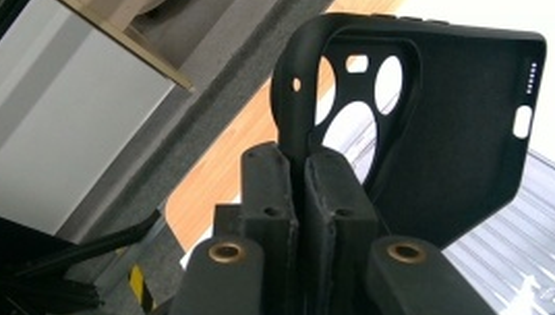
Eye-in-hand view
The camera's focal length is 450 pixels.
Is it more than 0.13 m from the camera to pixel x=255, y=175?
no
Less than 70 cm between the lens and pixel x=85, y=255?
no
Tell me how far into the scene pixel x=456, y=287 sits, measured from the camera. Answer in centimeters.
6.5 cm
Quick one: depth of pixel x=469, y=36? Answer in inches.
5.9 in
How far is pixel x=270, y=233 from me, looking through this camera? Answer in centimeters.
8.0 cm
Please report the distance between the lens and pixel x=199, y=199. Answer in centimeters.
49.3 cm
